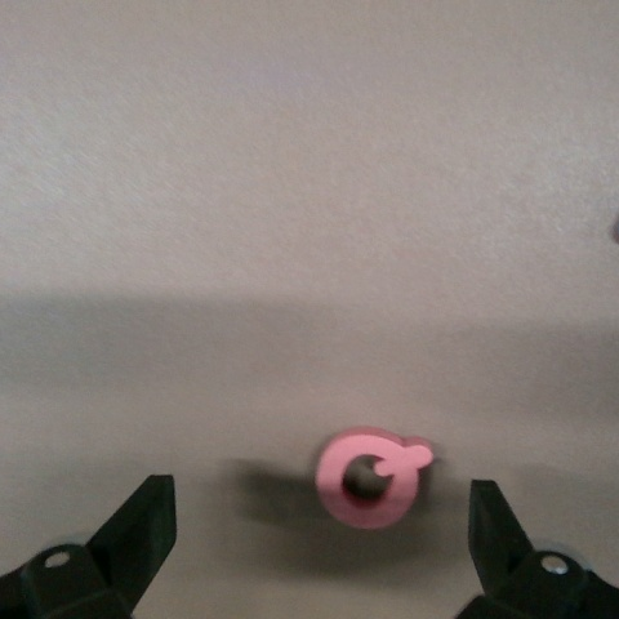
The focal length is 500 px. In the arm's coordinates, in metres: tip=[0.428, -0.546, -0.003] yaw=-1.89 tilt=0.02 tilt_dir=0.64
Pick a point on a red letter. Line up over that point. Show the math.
Red letter: pixel (373, 479)
Spot straight below the gripper: (323, 504)
Error right in the image ≈ 0.016 m
Error up in the image ≈ 0.005 m
Image right, in the arm's axes = (cos(yaw), sin(yaw)) = (cos(-1.89), sin(-1.89)) = (-0.314, -0.949)
Image up, in the arm's axes = (-sin(yaw), cos(yaw)) = (0.949, -0.314)
Move = error right × image right + error up × image up = 0.016 × (-0.314, -0.949) + 0.005 × (0.949, -0.314) = (0.000, -0.017) m
New position = tip + move = (0.428, -0.546) + (0.000, -0.017) = (0.428, -0.563) m
Distance to move = √(0.000² + (-0.017)²) = 0.017 m
Lined up to begin with (within 0.02 m)? 0.017 < 0.02, so yes
